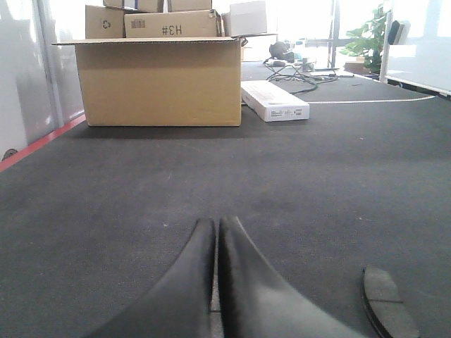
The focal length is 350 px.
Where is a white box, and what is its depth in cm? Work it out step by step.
Pixel: (244, 20)
Edge pixels: (224, 21), (265, 16)
Span in the image = sqrt((265 - 224)**2 + (21 - 16)**2) = 41 px
Physical span ~ 10.4 cm
Depth = focal length * physical span / span in the image = 350 * 10.4 / 41 = 88.8 cm
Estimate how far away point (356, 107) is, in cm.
122.6
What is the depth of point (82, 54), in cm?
96.9
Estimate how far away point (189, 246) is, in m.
0.098
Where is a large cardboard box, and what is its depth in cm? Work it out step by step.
Pixel: (176, 81)
Edge pixels: (80, 83), (239, 81)
Span in the image = sqrt((239 - 80)**2 + (83 - 81)**2) = 159 px
Physical span ~ 45.3 cm
Depth = focal length * physical span / span in the image = 350 * 45.3 / 159 = 99.7 cm
